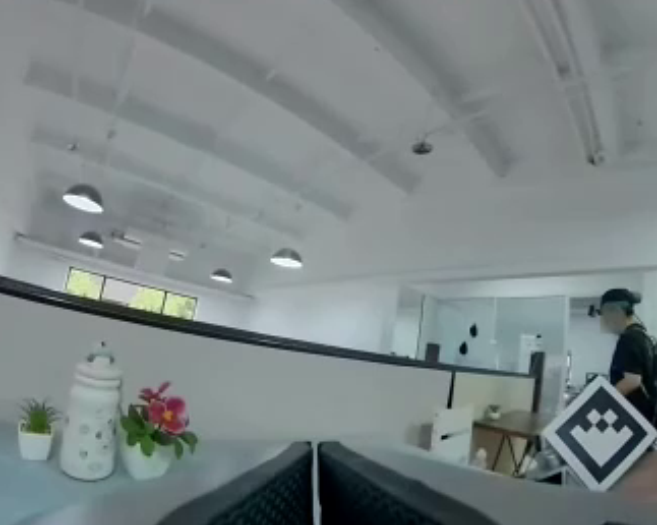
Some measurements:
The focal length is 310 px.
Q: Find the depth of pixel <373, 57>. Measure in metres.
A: It's roughly 2.751 m from the lens.
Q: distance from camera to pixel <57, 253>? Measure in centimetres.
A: Close to 456.9 cm.
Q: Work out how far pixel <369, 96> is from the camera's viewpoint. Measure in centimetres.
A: It's 328.8 cm away.
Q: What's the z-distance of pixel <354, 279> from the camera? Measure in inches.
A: The camera is 213.3 in from pixel <354, 279>.
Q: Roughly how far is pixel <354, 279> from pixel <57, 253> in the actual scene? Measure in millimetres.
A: It's about 5604 mm.
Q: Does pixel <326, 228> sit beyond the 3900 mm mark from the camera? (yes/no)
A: Yes
